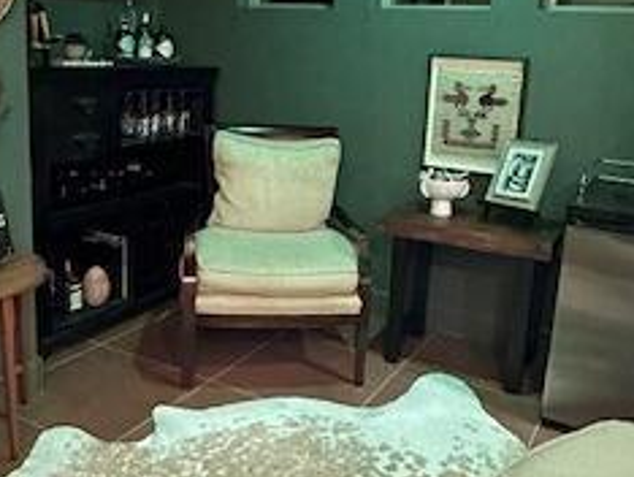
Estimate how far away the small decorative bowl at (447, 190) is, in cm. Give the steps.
Opposite edges: (418, 189), (470, 189)
Actual size ≈ 22.9 cm
Apparent size = 470 - 418 = 52 px
Focal length ≈ 700 px
Distance = focal length × actual size / apparent size = 700 × 22.9 / 52 = 308.3 cm
